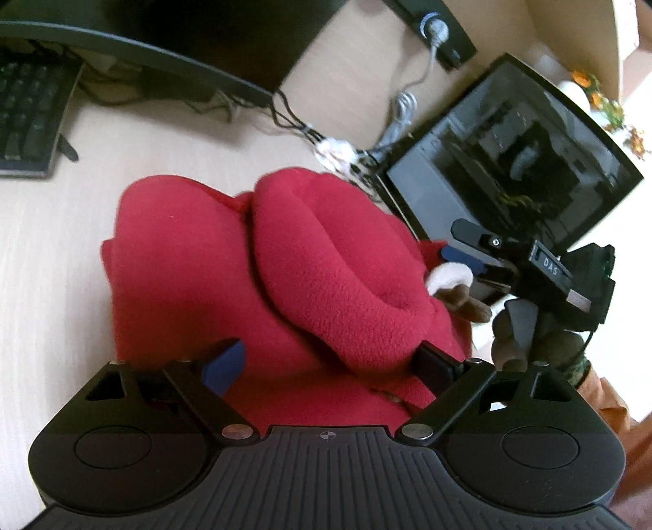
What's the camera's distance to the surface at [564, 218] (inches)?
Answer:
15.2 inches
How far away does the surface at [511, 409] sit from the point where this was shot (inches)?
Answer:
2.5 inches
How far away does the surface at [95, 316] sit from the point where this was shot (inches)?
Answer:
6.1 inches
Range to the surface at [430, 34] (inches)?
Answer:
15.9 inches
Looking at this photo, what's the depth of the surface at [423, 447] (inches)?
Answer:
2.3 inches
